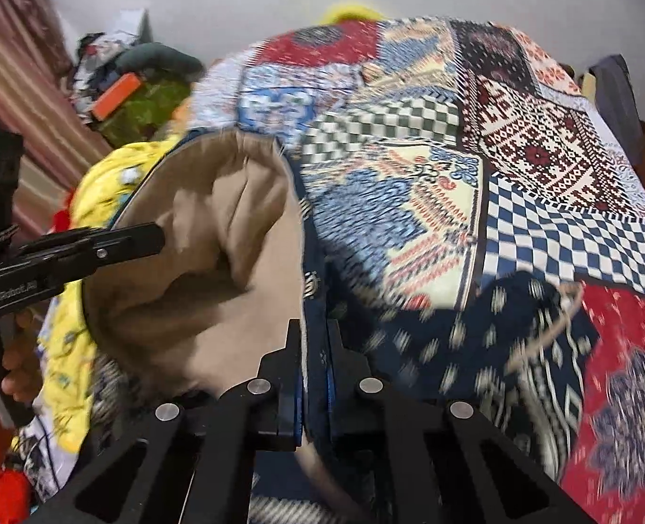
Input: Is pixel <554, 235> nearer to the point the photo was taken from than pixel <491, 62>? Reply YES or NO.
Output: YES
Input: Which is nearer to the camera, would you say: pixel <517, 187> or pixel <299, 382>?
Output: Between pixel <517, 187> and pixel <299, 382>, the one closer to the camera is pixel <299, 382>.
Input: At what distance from the camera does pixel <393, 187> appear?
Output: The camera sees pixel <393, 187> at a depth of 0.245 m.
Input: How far away from the viewer does pixel <167, 87> sit?
Output: From the viewpoint of this photo, pixel <167, 87> is 1.217 m away.
Input: Need depth of pixel <403, 164> from the camera.
Output: The camera sees pixel <403, 164> at a depth of 0.257 m.
Input: distance pixel <299, 382> and pixel <517, 187>
Output: In the real scene, pixel <299, 382> and pixel <517, 187> are separated by 0.272 m, point to point.
